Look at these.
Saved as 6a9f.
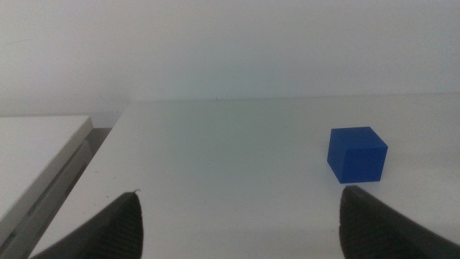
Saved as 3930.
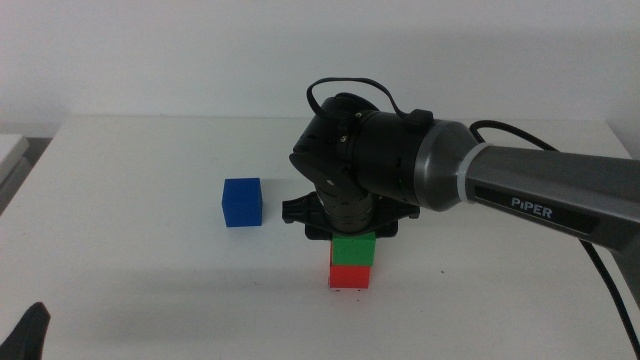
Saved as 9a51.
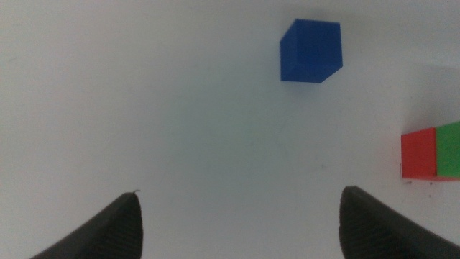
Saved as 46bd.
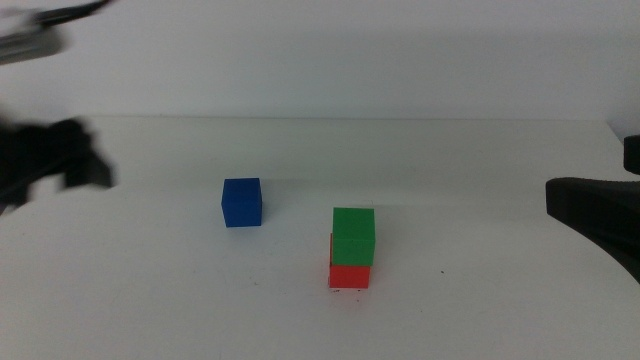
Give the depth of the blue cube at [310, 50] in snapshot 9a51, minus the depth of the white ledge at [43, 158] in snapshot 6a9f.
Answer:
-5.2 inches
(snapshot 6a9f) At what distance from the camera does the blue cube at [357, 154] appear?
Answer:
15.0 inches
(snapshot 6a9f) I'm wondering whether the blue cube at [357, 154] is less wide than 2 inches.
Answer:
no
